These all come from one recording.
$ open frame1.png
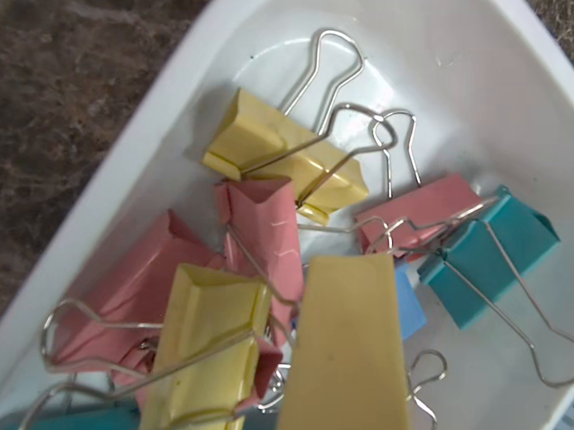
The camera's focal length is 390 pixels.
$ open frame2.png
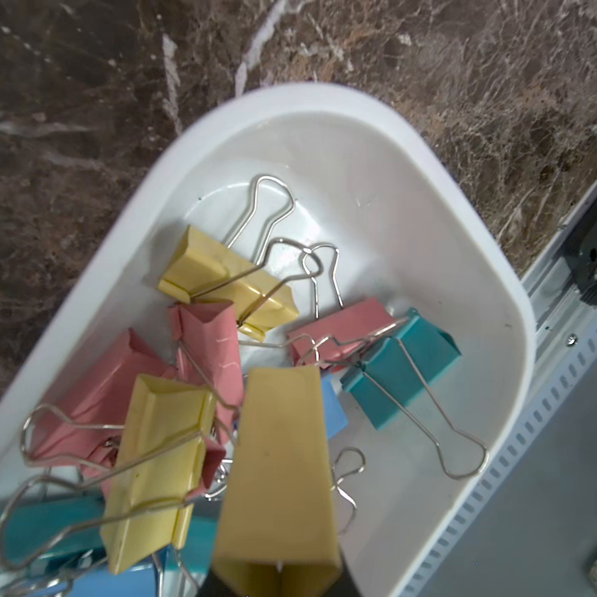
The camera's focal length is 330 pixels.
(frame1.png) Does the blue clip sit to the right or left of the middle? Right
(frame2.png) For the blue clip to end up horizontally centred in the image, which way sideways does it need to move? Left
